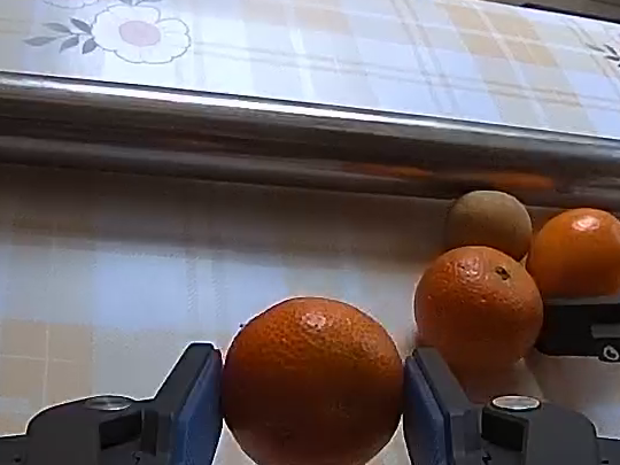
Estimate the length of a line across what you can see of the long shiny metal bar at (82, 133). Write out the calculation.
Real span ≈ 2.6 cm
Edge pixels: (80, 166), (87, 80)
Apparent span = √((87 - 80)² + (166 - 80)²) = 86 px
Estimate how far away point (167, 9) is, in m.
0.34
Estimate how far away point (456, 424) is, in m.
0.11
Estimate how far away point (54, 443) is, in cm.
9.2
